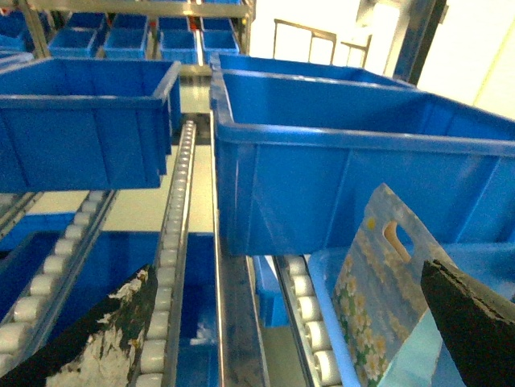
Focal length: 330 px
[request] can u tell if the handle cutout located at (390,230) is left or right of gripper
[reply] right
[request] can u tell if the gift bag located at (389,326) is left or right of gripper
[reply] right
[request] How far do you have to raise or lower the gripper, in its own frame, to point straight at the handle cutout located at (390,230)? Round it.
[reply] 9cm down
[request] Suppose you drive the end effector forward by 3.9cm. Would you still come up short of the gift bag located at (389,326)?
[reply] yep
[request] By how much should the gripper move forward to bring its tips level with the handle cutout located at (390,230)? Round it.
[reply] 15cm
